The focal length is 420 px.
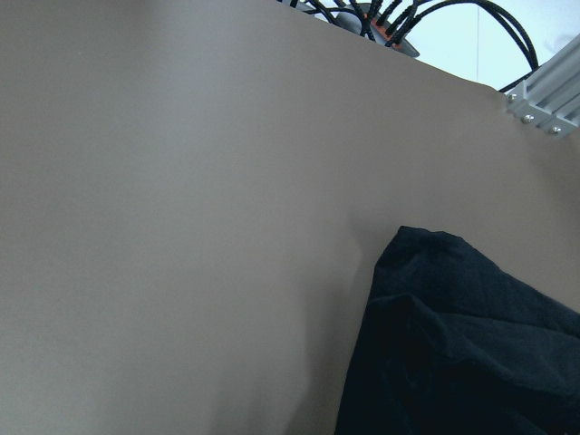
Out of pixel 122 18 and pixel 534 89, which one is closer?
pixel 122 18

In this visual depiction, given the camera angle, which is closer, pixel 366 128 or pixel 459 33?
pixel 366 128

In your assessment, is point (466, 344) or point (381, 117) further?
point (381, 117)

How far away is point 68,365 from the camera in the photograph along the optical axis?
0.233 m

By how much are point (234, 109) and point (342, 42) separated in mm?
144

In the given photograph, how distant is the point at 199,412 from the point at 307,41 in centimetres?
32.5

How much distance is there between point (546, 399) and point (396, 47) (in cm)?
39.4

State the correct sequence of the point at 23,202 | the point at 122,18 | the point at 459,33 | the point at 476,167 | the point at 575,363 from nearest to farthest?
the point at 23,202 < the point at 575,363 < the point at 122,18 < the point at 476,167 < the point at 459,33

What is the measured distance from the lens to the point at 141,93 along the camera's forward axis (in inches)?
12.60

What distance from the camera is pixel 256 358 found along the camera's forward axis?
264mm

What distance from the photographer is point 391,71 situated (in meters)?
0.409

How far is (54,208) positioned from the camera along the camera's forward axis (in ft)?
0.873

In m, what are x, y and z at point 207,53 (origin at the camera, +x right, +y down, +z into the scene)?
(-0.069, -0.141, 0.355)

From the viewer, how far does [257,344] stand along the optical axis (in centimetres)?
26.8

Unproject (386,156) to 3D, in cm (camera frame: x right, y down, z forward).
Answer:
(8.3, -5.5, 36.4)

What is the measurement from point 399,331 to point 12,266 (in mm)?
245

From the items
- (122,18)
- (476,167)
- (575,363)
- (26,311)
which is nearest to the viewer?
(26,311)

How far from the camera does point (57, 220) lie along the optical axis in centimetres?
26.4

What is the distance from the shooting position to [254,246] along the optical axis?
0.295 metres

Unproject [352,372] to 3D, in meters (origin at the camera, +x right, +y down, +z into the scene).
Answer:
(0.040, 0.100, 0.276)

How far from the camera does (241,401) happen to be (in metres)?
0.252

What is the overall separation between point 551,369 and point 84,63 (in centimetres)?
40.4

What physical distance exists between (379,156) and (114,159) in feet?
0.689
